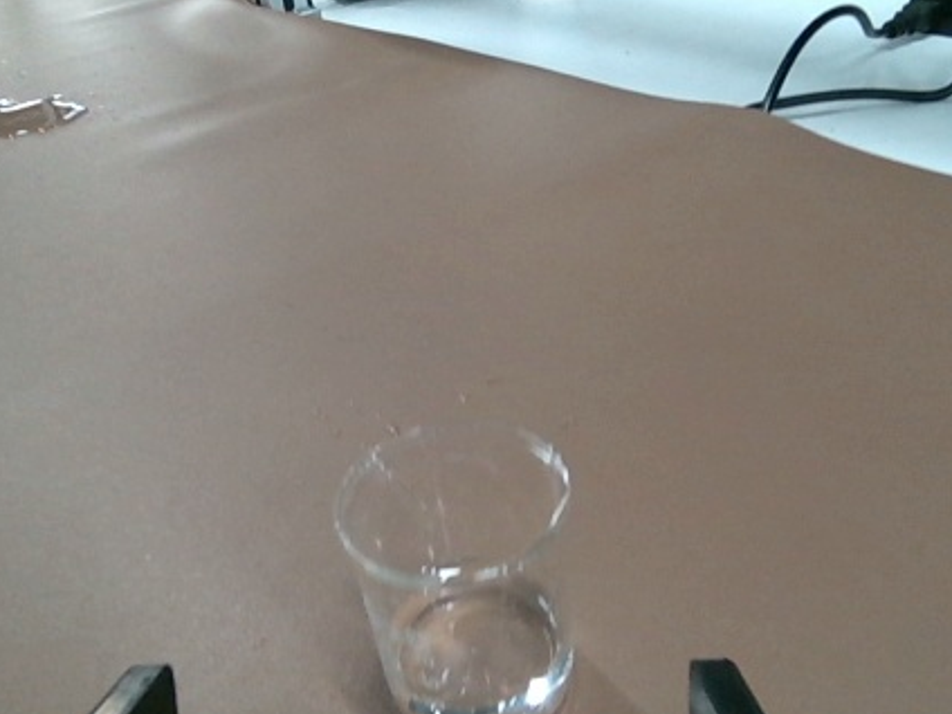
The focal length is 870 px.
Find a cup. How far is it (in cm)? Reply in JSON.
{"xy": [452, 510], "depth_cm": 23.6}
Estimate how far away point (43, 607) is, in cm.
24.1
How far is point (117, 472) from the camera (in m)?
0.287
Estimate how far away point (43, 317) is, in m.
0.377
